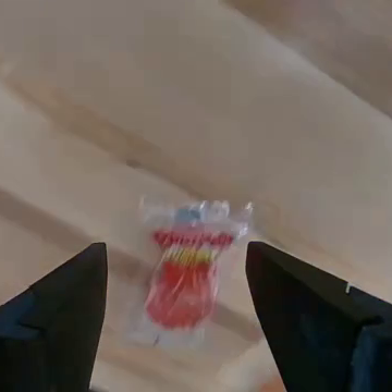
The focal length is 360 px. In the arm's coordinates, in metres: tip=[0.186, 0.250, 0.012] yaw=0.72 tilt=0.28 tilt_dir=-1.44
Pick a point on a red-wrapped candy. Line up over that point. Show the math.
Red-wrapped candy: pixel (183, 276)
Going straight down, the gripper lands at: (188, 235)
Offset right in the picture ~ -0.001 m
Offset up in the picture ~ -0.019 m
Picture right, in the arm's axes = (cos(yaw), sin(yaw)) = (cos(0.72), sin(0.72)) = (0.752, 0.659)
Picture up, in the arm's axes = (-sin(yaw), cos(yaw)) = (-0.659, 0.752)
Move = offset right * picture right + offset up * picture up = -0.001 * (0.752, 0.659) + (-0.019) * (-0.659, 0.752) = (0.012, -0.015) m
Goal = tip + move = (0.186, 0.250) + (0.012, -0.015) = (0.198, 0.235) m
Distance to move = sqrt(0.012**2 + (-0.015)**2) = 0.019 m
Lined up before moving (within 0.02 m)? 0.019 < 0.02, so yes
